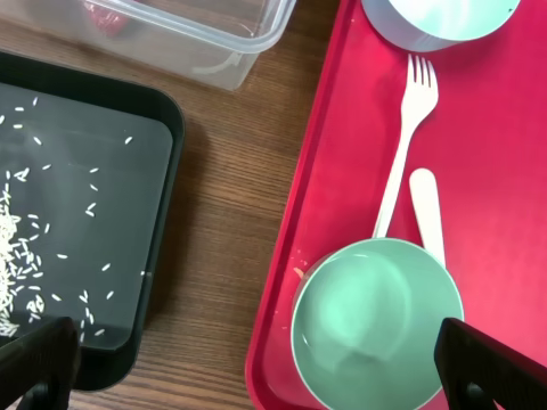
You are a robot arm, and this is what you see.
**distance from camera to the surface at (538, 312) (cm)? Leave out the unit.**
32.1

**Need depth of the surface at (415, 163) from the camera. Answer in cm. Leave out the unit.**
30.1

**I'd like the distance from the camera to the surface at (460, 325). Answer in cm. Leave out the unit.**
8.8

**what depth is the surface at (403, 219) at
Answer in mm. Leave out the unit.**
297

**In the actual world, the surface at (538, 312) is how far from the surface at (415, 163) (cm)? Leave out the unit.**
17.0

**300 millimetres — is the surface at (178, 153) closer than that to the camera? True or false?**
true

